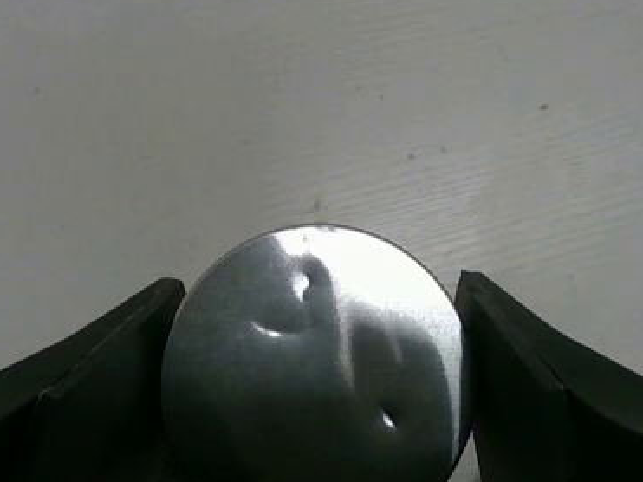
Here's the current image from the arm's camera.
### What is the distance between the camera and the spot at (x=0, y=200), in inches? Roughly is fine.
11 inches

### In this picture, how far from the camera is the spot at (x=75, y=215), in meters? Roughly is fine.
0.29 meters

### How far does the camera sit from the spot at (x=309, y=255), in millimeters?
119 millimeters

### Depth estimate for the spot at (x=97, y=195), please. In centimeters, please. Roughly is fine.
29 centimeters

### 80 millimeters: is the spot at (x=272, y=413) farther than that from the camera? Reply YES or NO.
YES

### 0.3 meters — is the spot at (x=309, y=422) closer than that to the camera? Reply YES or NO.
YES

